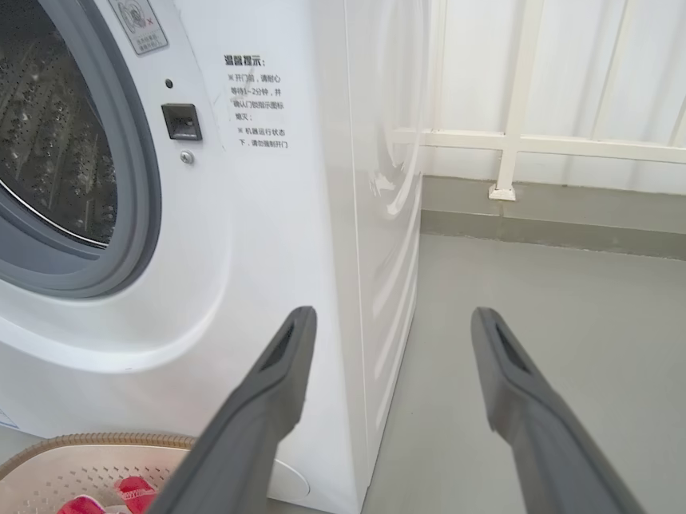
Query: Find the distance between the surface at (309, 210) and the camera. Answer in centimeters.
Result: Around 25.2 cm.
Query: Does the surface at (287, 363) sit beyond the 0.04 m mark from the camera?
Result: Yes
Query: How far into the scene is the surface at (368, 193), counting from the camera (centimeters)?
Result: That's 33.8 cm.
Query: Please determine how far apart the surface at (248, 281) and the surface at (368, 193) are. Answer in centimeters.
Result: About 12.2 cm.
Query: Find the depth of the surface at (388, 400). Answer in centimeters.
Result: I'd estimate 59.0 cm.
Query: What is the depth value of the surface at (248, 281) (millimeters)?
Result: The camera is 299 mm from the surface at (248, 281).
